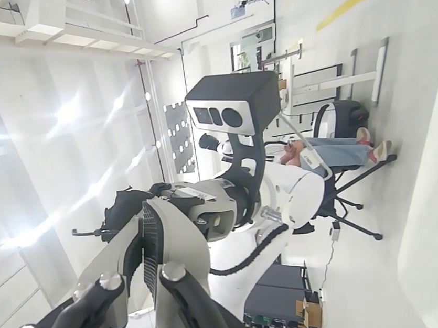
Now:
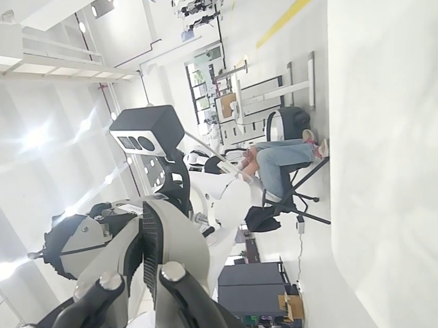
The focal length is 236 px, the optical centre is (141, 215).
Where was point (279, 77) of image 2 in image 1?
[339, 65]
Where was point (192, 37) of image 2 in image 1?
[243, 15]
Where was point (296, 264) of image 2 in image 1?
[321, 271]
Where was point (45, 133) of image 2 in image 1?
[78, 109]
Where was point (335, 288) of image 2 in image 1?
[363, 303]
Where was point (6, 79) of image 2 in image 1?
[46, 50]
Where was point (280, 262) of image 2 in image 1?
[304, 267]
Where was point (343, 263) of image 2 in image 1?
[411, 280]
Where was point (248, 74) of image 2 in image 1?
[302, 60]
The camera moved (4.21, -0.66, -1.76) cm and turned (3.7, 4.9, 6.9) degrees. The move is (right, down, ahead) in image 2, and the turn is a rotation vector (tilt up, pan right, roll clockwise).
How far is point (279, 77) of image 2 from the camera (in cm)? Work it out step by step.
In image 1: (339, 65)
Lens distortion: small
With the camera's turn undone = (339, 65) rotated by (-3.7, -4.9, -6.9) degrees = (284, 75)
Shift in x = 284 - 279 = 5 px, too small to triangulate
Estimated depth ≈ 281.6 cm
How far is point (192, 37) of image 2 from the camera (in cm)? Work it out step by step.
In image 1: (243, 15)
Lens distortion: small
With the camera's turn undone = (243, 15) rotated by (-3.7, -4.9, -6.9) degrees = (194, 36)
Shift in x = 194 - 192 = 2 px, too small to triangulate
Estimated depth ≈ 545.7 cm
